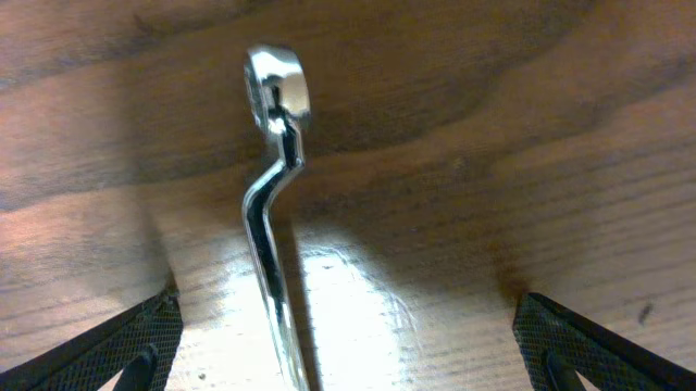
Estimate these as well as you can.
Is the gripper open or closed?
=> It is open.
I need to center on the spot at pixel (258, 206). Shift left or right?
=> Should be left.
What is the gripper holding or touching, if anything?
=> The gripper doesn't appear to be holding anything.
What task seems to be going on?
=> The gripper seems to be lining up to pick up a thin, shiny metal object from a wooden surface.
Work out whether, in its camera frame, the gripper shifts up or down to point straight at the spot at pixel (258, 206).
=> Up, toward the spot at pixel (258, 206).
